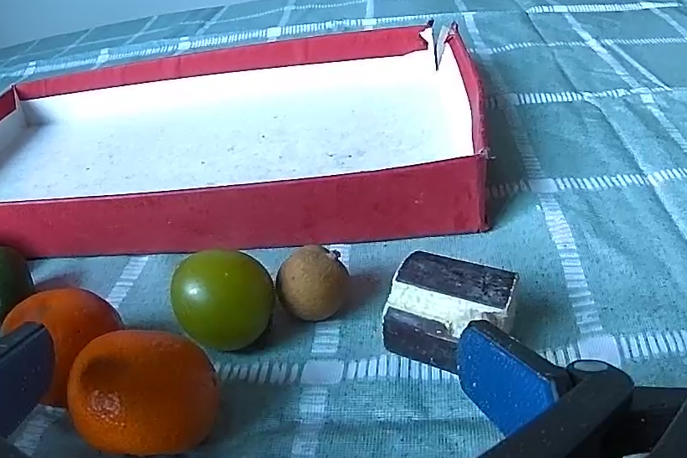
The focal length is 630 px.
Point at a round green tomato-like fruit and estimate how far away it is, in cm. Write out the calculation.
Position in the image: (223, 299)
Edge pixels: (169, 301), (275, 301)
Apparent span = 275 - 169 = 106 px
Physical span ≈ 3.5 cm
Depth = focal length · physical span / apparent span = 630 · 3.5 / 106 = 20.8 cm
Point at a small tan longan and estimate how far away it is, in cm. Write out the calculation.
Position in the image: (312, 282)
Edge pixels: (305, 320), (320, 246)
Apparent span = √((320 - 305)² + (320 - 246)²) = 76 px
Physical span ≈ 2.6 cm
Depth = focal length · physical span / apparent span = 630 · 2.6 / 76 = 21.6 cm
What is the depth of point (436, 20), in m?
0.52
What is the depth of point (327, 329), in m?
0.21
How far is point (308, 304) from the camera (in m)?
0.21
